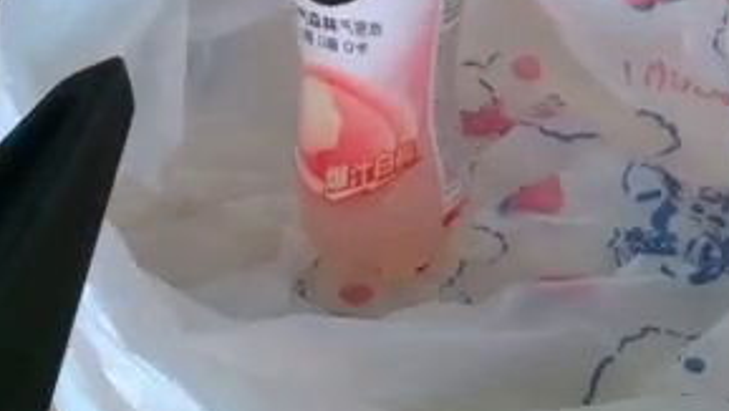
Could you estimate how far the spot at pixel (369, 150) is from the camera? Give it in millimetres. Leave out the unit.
287
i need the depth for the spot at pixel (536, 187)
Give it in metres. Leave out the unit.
0.364
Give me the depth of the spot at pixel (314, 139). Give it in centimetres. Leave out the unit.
29.6
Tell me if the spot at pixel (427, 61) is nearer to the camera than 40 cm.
Yep.
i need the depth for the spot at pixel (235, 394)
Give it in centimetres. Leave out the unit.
18.9
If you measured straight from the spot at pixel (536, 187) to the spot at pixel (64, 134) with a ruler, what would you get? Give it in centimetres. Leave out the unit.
28.6
